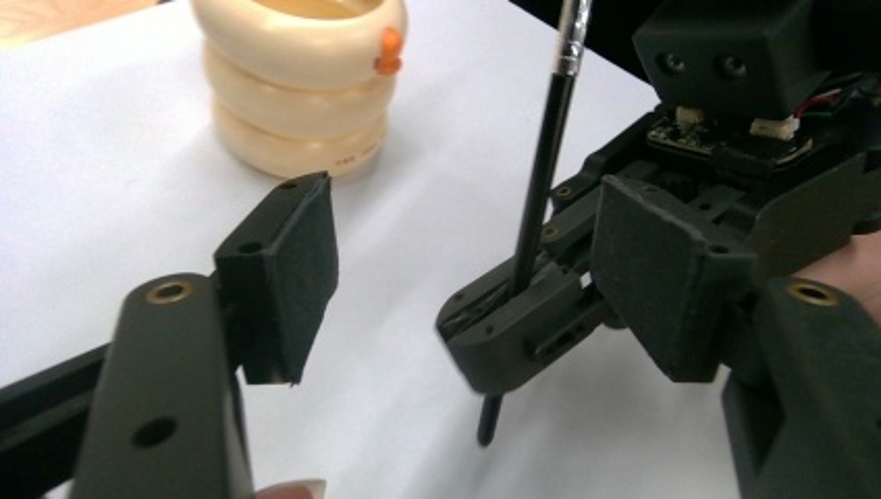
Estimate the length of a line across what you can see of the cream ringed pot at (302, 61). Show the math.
Actual size ≈ 9.1 cm
Edge pixels: (212, 88), (393, 88)
Apparent size = 393 − 212 = 181 px
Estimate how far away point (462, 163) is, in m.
0.313
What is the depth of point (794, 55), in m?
0.122
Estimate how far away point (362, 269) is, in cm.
24.6
